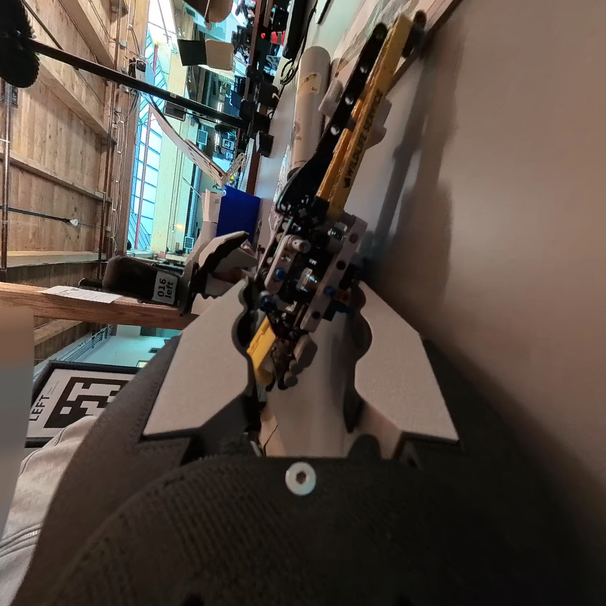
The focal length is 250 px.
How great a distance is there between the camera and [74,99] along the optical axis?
12.761 feet

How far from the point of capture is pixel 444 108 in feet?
0.381

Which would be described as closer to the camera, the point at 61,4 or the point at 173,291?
the point at 173,291

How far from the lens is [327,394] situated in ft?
0.606

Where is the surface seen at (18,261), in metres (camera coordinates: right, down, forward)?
(-3.615, -0.527, 3.227)

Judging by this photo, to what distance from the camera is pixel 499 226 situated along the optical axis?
0.282 ft

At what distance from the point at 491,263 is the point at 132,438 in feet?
0.384

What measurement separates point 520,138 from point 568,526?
11.0cm

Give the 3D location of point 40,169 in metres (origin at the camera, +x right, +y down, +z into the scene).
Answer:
(-3.478, -1.765, 3.374)

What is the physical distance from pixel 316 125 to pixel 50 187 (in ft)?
18.737

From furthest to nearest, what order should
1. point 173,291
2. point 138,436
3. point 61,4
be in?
point 61,4 → point 173,291 → point 138,436

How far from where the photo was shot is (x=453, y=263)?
0.101m

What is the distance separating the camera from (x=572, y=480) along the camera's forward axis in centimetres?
6.1

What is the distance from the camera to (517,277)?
79 mm

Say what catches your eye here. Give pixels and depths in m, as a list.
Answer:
- model (311, 278): 0.132 m

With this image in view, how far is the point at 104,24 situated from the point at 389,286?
789.4 cm

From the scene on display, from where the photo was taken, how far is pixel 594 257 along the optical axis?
0.063 metres

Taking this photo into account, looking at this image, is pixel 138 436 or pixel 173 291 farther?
pixel 173 291
